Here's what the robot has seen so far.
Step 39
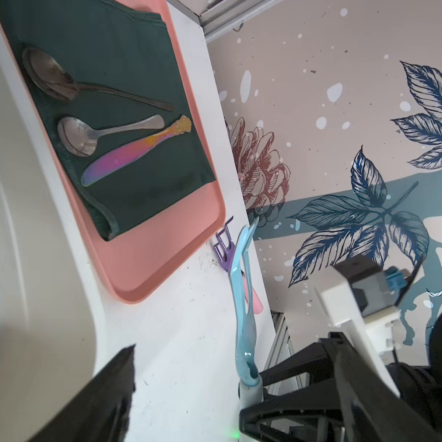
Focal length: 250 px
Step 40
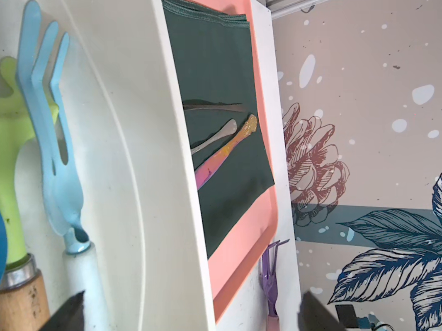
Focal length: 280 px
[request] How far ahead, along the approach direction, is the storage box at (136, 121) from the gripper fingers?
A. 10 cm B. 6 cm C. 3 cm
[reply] A. 10 cm
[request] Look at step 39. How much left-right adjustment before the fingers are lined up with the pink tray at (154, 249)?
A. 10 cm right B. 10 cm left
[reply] B. 10 cm left
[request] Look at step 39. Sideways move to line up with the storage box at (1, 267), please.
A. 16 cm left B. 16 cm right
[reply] A. 16 cm left
